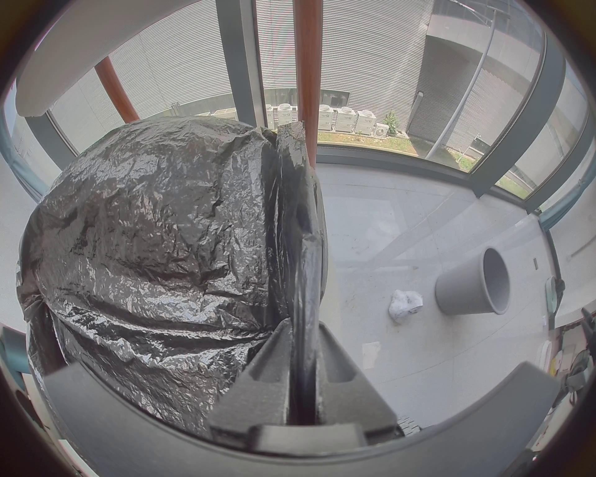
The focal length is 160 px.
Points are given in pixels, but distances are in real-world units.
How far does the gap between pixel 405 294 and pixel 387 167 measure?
2.001 ft

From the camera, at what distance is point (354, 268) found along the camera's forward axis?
549 millimetres

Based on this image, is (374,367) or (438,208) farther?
(438,208)

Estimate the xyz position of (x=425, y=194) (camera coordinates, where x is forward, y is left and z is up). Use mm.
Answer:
(714, -688, 237)

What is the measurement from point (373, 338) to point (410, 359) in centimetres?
18.0

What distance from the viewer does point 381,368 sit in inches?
15.92

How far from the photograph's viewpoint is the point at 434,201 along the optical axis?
70.2cm

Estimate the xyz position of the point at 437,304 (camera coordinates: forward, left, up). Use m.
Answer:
(0.490, -0.558, -0.261)

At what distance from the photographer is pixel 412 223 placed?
25.10 inches

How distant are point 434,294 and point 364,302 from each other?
0.32 metres

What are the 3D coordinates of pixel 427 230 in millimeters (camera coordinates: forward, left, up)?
(625, -600, 40)

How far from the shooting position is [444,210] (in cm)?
68.1

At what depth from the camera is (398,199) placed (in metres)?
0.69

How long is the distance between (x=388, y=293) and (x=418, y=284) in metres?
0.15

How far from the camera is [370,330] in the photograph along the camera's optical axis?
18.18 inches

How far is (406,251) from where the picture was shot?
581 millimetres

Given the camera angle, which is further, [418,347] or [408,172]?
[408,172]

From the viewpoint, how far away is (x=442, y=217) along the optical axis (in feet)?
2.17

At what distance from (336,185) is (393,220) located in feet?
0.98

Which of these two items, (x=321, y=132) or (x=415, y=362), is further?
(x=321, y=132)

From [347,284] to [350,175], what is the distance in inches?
20.43
